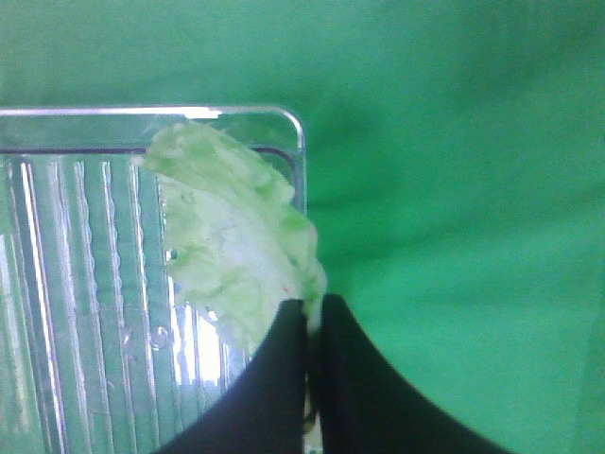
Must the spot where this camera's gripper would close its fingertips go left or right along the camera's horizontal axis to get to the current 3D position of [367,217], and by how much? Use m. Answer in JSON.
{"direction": "right", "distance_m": 0.026}

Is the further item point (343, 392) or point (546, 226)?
point (546, 226)

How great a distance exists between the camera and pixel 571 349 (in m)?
0.20

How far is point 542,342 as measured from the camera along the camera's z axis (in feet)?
0.65

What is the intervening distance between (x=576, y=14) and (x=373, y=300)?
132 mm

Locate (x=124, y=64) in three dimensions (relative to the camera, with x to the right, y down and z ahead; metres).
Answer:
(-0.070, -0.056, 0.186)

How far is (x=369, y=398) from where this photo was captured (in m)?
0.07

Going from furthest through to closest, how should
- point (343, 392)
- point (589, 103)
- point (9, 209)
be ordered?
point (9, 209), point (589, 103), point (343, 392)

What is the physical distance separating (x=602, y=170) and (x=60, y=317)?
23.1 cm

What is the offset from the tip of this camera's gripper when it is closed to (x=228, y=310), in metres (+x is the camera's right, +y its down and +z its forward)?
(-0.030, 0.010, 0.071)

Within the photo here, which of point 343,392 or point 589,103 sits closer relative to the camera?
point 343,392

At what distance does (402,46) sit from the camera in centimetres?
17.9

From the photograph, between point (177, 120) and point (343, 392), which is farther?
point (177, 120)

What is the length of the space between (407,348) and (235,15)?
0.15m

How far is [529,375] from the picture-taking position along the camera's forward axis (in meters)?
0.20

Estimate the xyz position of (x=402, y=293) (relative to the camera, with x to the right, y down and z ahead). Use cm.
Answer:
(4.2, 3.5, 19.8)

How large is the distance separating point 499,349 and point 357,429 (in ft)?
0.52

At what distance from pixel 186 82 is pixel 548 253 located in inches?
6.24

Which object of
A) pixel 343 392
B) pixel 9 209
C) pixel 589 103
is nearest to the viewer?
pixel 343 392

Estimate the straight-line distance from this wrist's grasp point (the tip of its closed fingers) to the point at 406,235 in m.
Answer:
0.09

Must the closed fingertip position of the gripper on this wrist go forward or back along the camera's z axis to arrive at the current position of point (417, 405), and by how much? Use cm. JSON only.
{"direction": "back", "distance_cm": 4.9}

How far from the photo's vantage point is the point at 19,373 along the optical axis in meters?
0.21

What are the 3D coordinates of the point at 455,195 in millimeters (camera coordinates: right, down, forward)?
(61, -6, 188)

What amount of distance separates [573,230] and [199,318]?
0.16 metres

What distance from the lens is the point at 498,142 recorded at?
0.18 m

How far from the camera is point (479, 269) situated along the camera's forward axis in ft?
0.64

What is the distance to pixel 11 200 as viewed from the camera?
0.20 metres
